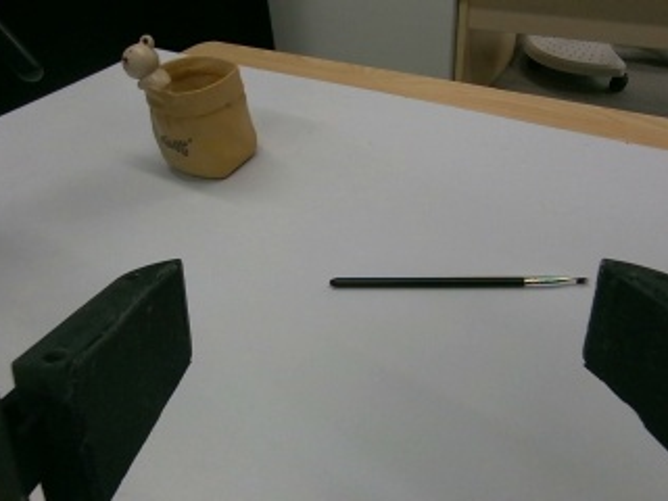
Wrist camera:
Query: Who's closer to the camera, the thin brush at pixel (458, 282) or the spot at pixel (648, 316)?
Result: spot at pixel (648, 316)
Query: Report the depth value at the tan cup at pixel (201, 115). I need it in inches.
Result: 13.5
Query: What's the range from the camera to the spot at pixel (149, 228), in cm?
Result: 34.2
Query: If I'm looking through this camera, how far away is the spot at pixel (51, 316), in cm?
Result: 28.7
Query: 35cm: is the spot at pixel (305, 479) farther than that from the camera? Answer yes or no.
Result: No.
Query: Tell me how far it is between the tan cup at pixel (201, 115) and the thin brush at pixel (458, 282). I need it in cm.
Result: 22.3
